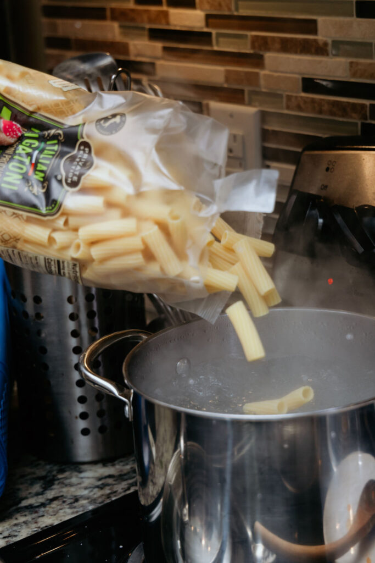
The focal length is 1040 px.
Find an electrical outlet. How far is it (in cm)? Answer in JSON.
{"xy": [240, 134], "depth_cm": 104.3}
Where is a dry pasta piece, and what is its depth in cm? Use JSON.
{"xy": [245, 331], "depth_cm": 74.8}
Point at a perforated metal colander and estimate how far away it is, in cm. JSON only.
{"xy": [55, 365], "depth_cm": 86.0}
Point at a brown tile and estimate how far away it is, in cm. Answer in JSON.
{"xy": [262, 23], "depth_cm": 98.9}
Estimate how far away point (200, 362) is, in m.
0.796
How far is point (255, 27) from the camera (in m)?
0.999
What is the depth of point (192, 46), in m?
1.078
